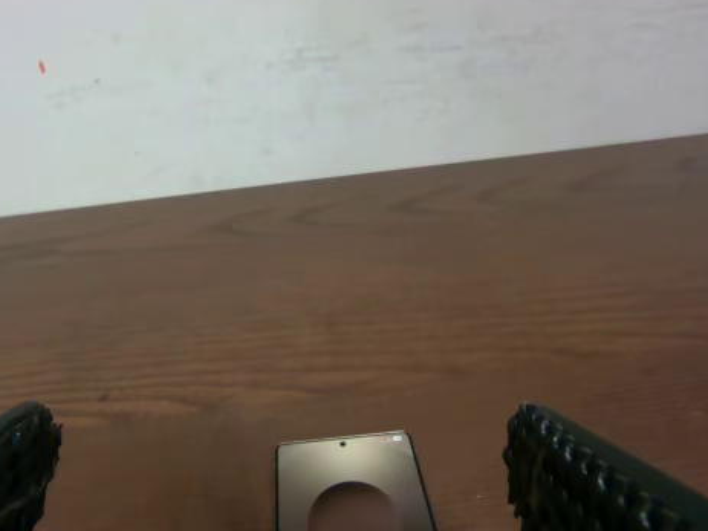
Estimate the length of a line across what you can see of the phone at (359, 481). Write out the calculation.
Real size ≈ 7.5 cm
Edges: (276, 481), (422, 481)
Size in pixels = 422 - 276 = 146 px
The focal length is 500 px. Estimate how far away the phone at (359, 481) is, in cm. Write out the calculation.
Distance from the camera = focal length * real size / size in pixels = 500 * 7.5 / 146 = 25.7 cm
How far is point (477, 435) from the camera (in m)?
0.28
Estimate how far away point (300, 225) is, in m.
0.51
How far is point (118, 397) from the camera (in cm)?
32.9
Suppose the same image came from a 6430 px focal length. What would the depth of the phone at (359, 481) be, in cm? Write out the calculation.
Distance from the camera = focal length * real size / size in pixels = 6430 * 7.5 / 146 = 330.3 cm
